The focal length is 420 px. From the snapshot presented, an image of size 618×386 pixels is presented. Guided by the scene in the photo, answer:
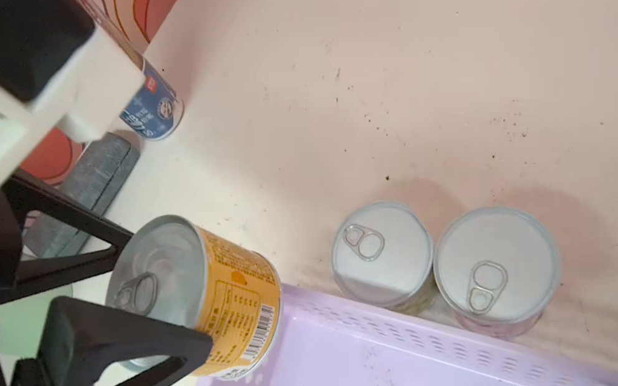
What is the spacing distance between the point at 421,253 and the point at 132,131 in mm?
418

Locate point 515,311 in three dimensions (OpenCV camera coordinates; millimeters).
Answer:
(128, 69, 251)

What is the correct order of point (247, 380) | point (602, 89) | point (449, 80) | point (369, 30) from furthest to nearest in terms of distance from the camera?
point (369, 30)
point (449, 80)
point (602, 89)
point (247, 380)

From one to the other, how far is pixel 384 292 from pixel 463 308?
2.08 inches

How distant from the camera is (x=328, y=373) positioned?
33.4 cm

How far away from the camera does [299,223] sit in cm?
40.8

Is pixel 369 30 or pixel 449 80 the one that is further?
pixel 369 30

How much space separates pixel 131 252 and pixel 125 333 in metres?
0.09

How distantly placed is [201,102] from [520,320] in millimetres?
422

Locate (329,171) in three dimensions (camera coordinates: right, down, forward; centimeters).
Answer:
(2.0, -1.7, 42.0)

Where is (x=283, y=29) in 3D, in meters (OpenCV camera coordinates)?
(-0.030, -0.178, 0.532)

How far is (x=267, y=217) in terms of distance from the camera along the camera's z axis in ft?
1.39

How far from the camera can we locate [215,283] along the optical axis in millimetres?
208

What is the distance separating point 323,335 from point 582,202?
227 millimetres

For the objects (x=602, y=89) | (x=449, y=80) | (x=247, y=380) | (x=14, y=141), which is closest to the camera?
(x=14, y=141)

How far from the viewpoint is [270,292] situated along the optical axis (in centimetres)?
24.3

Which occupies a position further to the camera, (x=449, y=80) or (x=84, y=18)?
(x=449, y=80)

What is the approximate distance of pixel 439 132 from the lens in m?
0.39

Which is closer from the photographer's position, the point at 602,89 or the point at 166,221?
the point at 166,221

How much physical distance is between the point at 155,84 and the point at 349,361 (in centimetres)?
35.9

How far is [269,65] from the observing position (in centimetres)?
51.4

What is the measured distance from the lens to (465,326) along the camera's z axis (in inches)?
11.25

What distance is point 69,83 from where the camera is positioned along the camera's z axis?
0.457 feet
